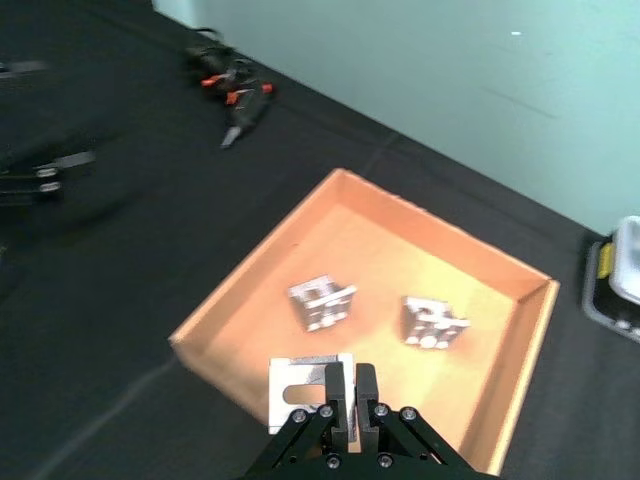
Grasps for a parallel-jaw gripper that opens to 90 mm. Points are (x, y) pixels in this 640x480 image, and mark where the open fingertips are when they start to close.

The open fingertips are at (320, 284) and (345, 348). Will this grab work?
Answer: Yes

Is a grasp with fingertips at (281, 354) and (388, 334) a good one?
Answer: No

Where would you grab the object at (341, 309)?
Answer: [[280, 314], [358, 293]]

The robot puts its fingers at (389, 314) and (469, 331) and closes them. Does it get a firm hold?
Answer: Yes

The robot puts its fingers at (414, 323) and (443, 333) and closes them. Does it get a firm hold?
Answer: No

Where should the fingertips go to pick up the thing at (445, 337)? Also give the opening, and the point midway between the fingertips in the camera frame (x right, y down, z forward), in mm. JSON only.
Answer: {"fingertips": [[393, 319], [464, 337]], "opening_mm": 54, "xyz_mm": [82, 66, 295]}

